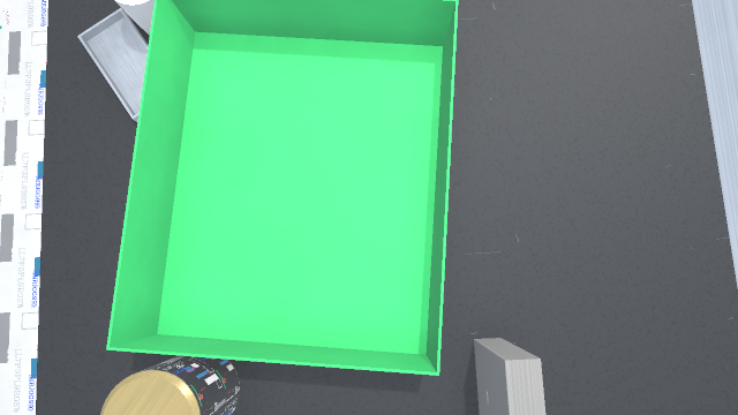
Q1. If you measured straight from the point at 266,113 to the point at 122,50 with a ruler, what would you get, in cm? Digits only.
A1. 17

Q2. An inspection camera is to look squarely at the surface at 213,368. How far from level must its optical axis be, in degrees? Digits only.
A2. 0

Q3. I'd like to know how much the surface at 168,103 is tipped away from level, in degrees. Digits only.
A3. 90

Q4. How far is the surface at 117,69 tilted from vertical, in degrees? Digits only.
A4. 90

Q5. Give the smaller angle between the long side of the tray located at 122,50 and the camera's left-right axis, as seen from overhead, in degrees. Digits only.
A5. 55

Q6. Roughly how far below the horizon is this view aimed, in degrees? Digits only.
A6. 82

